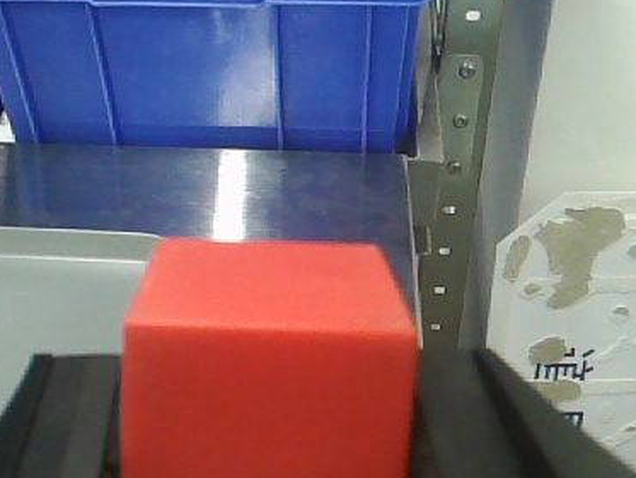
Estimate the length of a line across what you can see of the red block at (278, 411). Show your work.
Real span ~ 3.3 cm
Endpoints: (122, 404), (410, 418)
Span in the image = sqrt((410 - 122)**2 + (418 - 404)**2) = 288 px
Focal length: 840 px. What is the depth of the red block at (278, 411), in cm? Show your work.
Distance from the camera = focal length * real span / span in the image = 840 * 3.3 / 288 = 9.6 cm
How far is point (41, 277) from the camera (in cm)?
51.9
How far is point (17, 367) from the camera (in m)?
0.452
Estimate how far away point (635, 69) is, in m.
0.839
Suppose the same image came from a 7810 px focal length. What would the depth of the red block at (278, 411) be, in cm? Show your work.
Distance from the camera = focal length * real span / span in the image = 7810 * 3.3 / 288 = 89.5 cm
